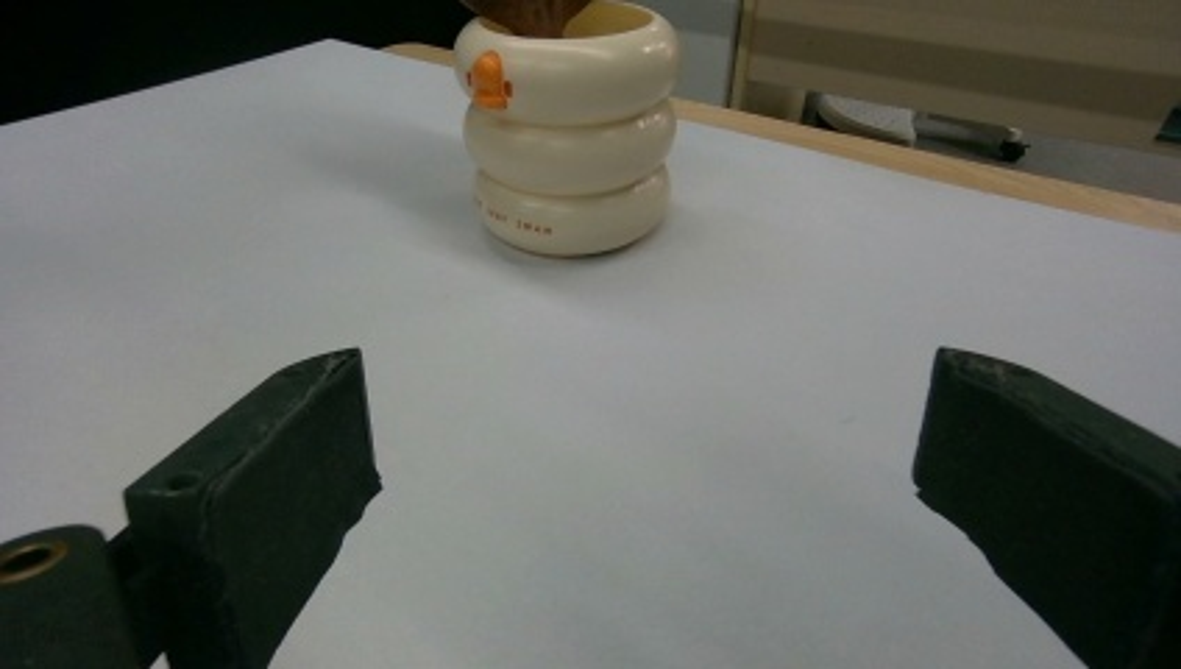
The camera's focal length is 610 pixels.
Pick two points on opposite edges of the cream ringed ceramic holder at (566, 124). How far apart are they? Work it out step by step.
Real size ≈ 9.6 cm
Edges: (466, 143), (673, 117)
Apparent size = sqrt((673 - 466)^2 + (143 - 117)^2) = 209 px
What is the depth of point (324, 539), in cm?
7.7
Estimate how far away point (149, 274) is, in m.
0.29
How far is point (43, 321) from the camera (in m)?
0.26
